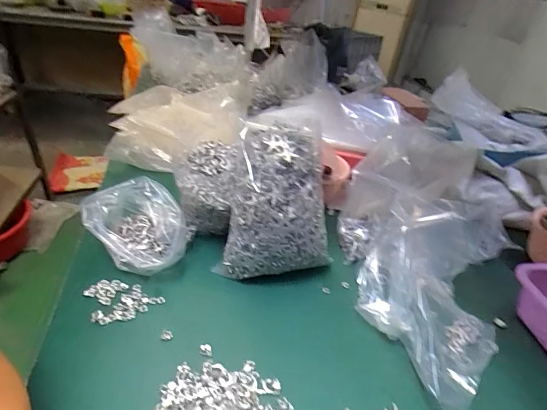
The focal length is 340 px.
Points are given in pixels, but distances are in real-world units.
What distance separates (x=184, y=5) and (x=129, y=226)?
1771 millimetres

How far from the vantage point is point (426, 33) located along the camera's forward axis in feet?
7.036

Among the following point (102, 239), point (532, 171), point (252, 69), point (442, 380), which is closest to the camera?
point (442, 380)

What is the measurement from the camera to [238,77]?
3.612 feet

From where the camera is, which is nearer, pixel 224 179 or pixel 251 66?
pixel 224 179

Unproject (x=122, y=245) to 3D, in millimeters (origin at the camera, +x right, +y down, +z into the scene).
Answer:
(-222, 59, 504)

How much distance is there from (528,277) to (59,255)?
1595 millimetres

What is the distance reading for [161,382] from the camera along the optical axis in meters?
0.392

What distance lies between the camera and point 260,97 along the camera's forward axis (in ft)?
3.731

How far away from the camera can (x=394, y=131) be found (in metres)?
0.870

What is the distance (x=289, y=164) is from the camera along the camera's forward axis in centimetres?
47.0

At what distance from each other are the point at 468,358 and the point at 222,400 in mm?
338

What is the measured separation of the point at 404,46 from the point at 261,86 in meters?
1.920

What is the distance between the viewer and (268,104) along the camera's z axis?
1.141 metres

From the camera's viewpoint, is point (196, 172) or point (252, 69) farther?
point (252, 69)

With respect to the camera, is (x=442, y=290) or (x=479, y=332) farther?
(x=442, y=290)

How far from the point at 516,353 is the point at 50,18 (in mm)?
1694

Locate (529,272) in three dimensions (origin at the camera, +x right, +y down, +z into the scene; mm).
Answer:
(390, 103, 523)

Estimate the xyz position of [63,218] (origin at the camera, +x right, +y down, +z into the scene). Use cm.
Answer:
(-96.5, 6.4, 158.0)

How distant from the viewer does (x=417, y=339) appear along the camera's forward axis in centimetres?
45.1

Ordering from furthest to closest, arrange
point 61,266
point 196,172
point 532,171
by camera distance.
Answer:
point 61,266
point 532,171
point 196,172

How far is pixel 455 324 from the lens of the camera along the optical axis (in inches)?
19.95

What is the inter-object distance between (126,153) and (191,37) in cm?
69.4
